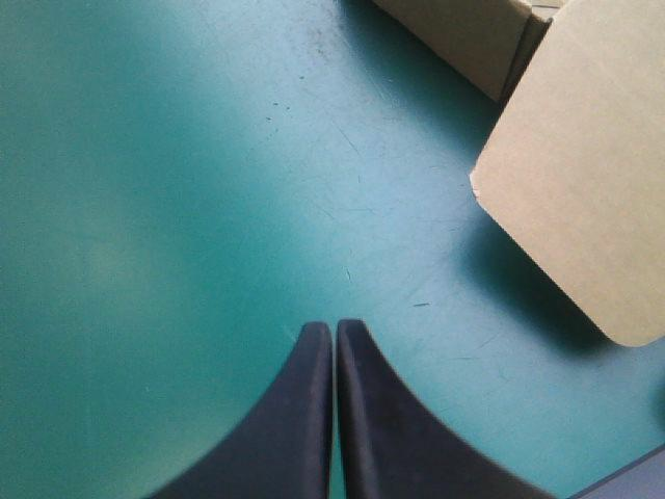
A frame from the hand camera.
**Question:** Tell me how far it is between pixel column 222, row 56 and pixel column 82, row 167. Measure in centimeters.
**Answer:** About 14.5 centimeters.

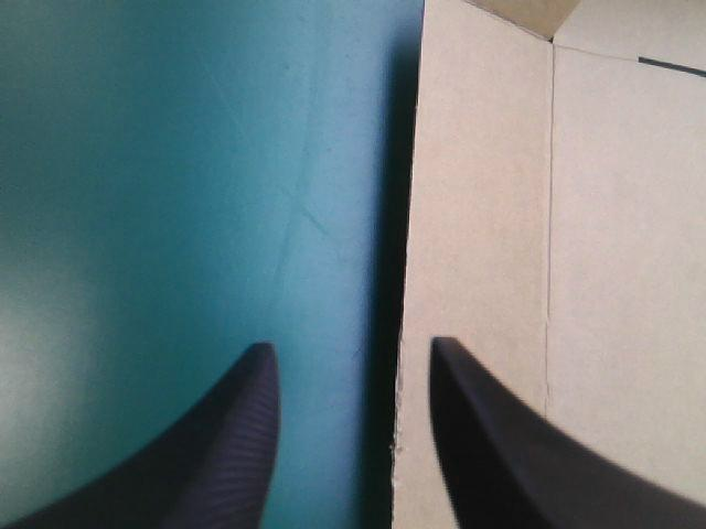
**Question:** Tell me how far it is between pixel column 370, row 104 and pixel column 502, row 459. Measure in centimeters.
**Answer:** About 25.7 centimeters.

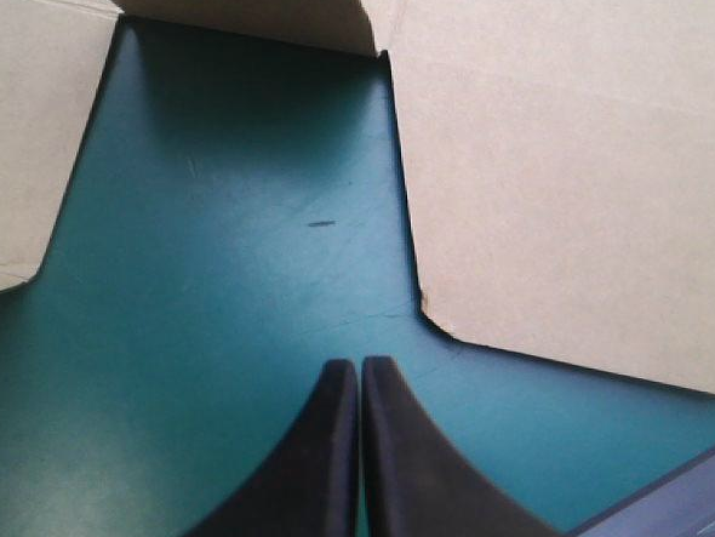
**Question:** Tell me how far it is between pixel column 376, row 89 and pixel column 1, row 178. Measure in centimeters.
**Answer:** About 13.8 centimeters.

